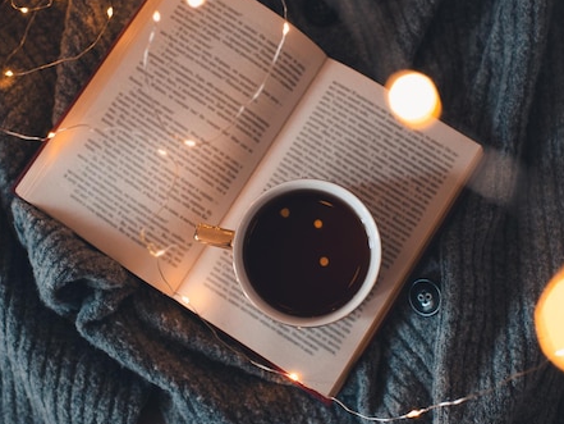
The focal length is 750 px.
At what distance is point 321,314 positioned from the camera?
694mm

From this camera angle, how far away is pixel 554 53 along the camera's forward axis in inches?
30.8

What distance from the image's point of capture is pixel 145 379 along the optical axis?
2.55 feet

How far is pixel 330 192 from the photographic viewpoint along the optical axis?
2.27ft

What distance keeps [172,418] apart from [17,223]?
256 millimetres

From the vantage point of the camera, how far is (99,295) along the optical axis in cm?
74

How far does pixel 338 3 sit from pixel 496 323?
37 centimetres

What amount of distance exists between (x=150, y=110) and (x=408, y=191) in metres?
0.28

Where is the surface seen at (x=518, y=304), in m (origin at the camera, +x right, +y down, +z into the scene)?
(0.23, 0.09, 0.73)

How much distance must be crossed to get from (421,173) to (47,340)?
16.3 inches

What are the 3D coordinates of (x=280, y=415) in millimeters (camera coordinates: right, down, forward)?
(-1, 208, 768)

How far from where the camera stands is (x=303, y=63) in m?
0.76

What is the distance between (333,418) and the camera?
2.52 ft

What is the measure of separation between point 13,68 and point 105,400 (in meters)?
0.36

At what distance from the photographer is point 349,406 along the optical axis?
76cm

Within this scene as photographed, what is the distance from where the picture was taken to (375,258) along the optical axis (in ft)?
2.22

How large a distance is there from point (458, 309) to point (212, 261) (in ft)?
0.80

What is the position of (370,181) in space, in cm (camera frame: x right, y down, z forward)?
(9, -3, 75)
